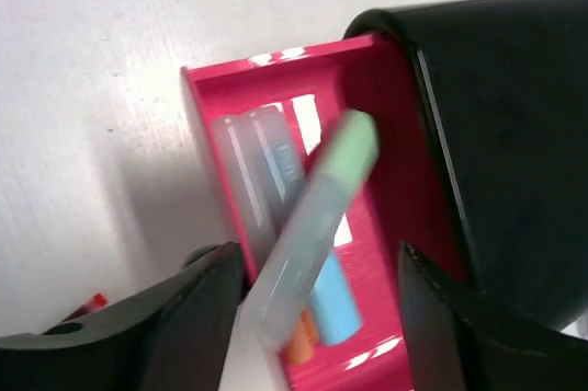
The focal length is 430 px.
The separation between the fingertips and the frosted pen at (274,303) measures 0.031 m.
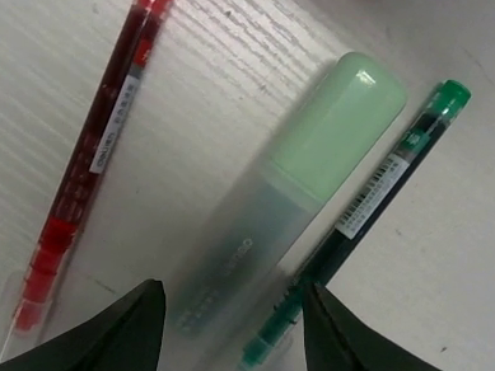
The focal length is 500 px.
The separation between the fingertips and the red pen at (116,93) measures 0.067 m.
